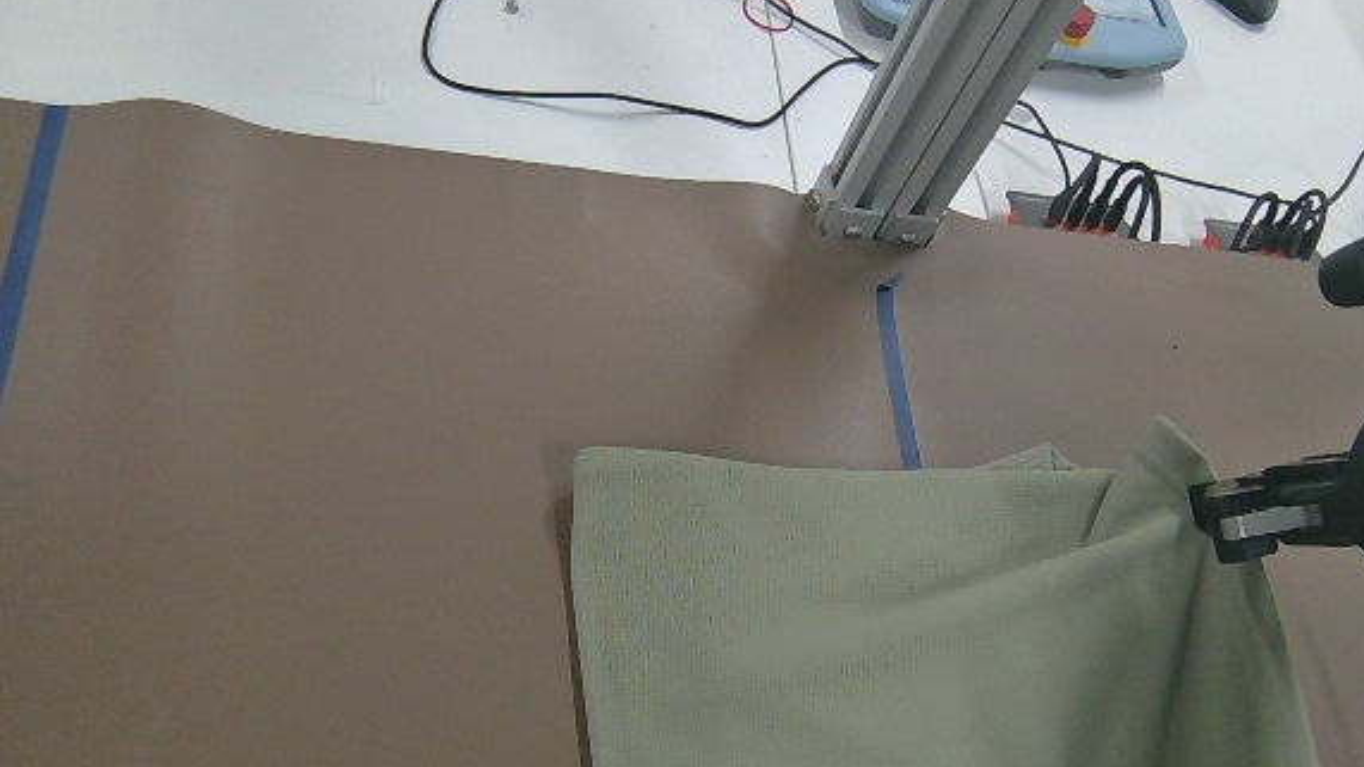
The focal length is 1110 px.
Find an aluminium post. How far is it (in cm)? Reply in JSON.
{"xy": [956, 60], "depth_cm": 50.9}
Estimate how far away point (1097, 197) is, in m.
0.778
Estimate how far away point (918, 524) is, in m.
0.535
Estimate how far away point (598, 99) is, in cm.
75.5
